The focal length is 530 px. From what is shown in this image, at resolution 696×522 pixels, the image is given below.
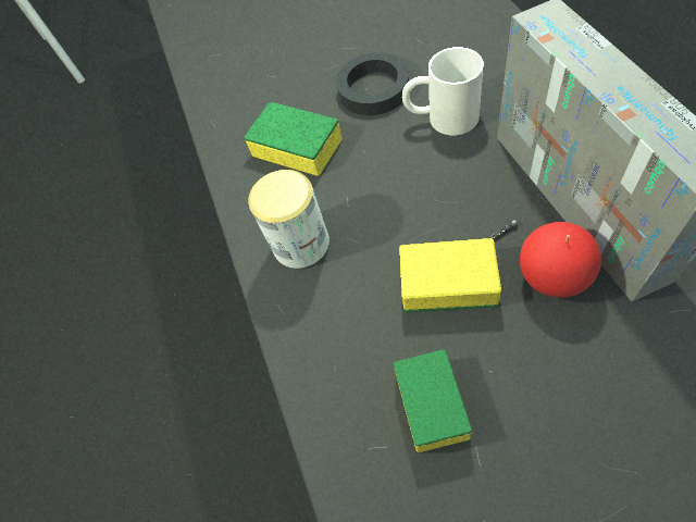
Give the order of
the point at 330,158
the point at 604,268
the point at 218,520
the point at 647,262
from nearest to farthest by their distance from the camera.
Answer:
the point at 647,262 → the point at 604,268 → the point at 330,158 → the point at 218,520

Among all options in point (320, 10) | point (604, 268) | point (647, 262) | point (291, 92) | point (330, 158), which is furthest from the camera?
point (320, 10)

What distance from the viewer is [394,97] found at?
0.765 metres

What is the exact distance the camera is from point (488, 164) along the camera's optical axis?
704 mm

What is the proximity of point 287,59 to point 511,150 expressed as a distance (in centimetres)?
40.9

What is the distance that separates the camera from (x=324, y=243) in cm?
65.7

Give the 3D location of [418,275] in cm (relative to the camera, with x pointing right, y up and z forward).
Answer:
(7.8, -1.6, 59.3)

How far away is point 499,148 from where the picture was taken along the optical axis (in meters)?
0.715

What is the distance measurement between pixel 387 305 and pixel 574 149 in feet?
0.869

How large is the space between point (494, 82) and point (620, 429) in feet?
1.651

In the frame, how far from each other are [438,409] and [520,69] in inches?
15.08

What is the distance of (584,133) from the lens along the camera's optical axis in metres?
0.532

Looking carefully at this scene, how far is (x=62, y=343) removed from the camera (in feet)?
4.629

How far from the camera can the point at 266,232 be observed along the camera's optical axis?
0.604 metres

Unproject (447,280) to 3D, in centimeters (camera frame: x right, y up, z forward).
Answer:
(11.0, -2.1, 58.4)

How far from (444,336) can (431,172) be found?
0.775ft

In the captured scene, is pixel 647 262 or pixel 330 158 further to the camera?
pixel 330 158

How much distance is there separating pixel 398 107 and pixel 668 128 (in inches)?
15.66

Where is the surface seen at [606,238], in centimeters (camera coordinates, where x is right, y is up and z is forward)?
(28.0, 2.4, 57.5)

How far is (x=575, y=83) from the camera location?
0.511 meters

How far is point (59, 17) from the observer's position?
2219 millimetres

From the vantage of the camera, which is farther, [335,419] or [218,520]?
[218,520]

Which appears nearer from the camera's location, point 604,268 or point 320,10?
point 604,268
